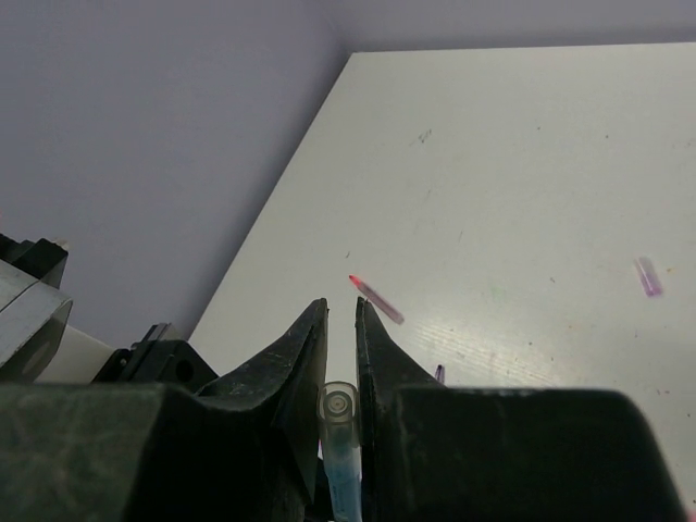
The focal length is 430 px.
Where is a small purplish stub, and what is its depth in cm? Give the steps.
Location: (649, 277)
Edges: (640, 256), (656, 296)
Span in the image = √((656 - 640)² + (296 - 256)²) = 43 px
Actual span ≈ 4.3 cm
Depth = focal length · actual span / span in the image = 430 · 4.3 / 43 = 43.0 cm
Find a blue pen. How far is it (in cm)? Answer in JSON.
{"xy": [348, 483], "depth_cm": 14.3}
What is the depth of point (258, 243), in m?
0.732
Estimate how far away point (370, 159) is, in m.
0.687
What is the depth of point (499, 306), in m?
0.490
